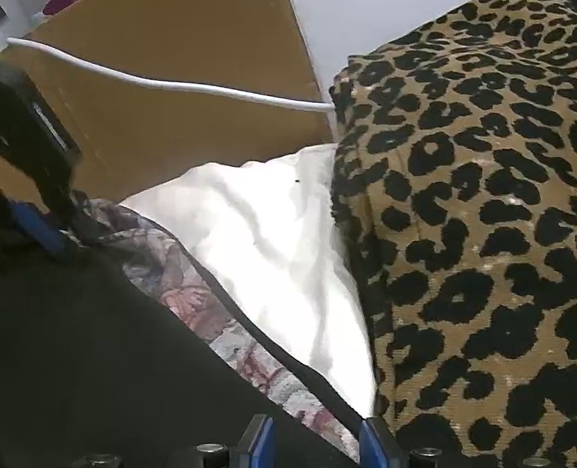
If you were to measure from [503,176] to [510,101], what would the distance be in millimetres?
59

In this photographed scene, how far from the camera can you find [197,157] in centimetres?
47.1

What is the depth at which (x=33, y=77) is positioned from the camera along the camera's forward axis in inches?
17.51

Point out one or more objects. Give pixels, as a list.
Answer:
- white cable (168,85)
- black garment (73,376)

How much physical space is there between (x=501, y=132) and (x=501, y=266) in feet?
0.240

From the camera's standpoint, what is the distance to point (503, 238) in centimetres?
18.6

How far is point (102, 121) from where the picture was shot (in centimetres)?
46.2

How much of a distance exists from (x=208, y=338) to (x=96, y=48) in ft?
0.991

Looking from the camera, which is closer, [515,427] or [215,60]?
[515,427]

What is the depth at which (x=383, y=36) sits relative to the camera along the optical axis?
1.303 ft

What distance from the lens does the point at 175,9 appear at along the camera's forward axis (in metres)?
0.383

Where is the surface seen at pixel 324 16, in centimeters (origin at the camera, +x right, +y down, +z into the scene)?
(2.7, -18.5, 39.3)

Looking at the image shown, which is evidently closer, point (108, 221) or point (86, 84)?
point (108, 221)

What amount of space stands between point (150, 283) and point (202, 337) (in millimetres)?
72

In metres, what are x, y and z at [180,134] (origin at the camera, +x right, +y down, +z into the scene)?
(-0.102, -0.096, 0.459)

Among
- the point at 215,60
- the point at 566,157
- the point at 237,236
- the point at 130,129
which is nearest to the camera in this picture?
the point at 566,157

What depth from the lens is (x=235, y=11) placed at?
14.97 inches

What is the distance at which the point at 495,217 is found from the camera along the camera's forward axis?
0.628 feet
